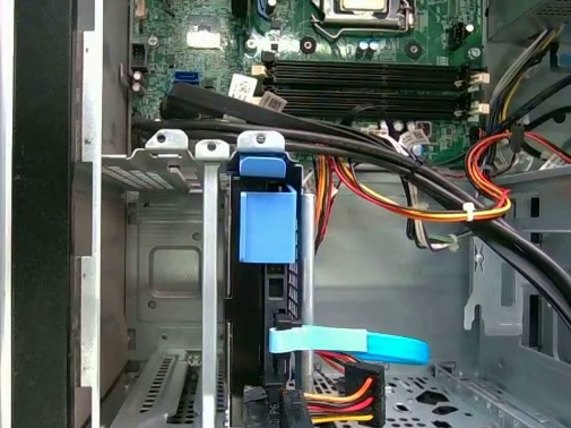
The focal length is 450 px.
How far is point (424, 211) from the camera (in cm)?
23.0
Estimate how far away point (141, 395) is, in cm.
22.7
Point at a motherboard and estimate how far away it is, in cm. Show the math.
Location: (334, 33)
Opposite edges: (130, 57), (481, 57)
Span in the image = 481 - 130 = 351 px
True span ~ 24.2 cm
Distance = focal length * true span / span in the image = 450 * 24.2 / 351 = 31.0 cm
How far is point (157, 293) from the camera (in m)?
0.313
